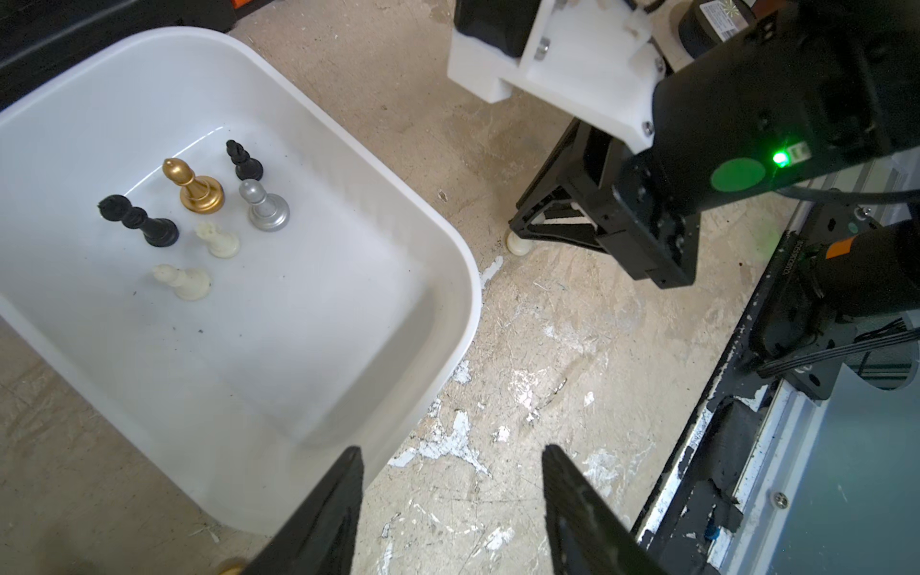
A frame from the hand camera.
Input: Which direction, right or left, do you sweep the gold pawn at (199, 188) to get it closer to the gripper, as the camera sees it? Answer in JSON.
Output: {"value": "right"}
Input: Which of the gripper's sides, left or right, faces away from the gold pawn at (199, 188) from the wrist camera's view? Answer in JSON.
Output: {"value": "right"}
Input: To set a sponge in the opposite half of the image from the silver pawn at (270, 212), should the robot put it in the left or right half? Answer in JSON.
Output: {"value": "right"}
Input: If the silver pawn at (270, 212) must end up exactly halfway across the photo, which way does it travel, left or right? Answer in JSON.
Output: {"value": "right"}
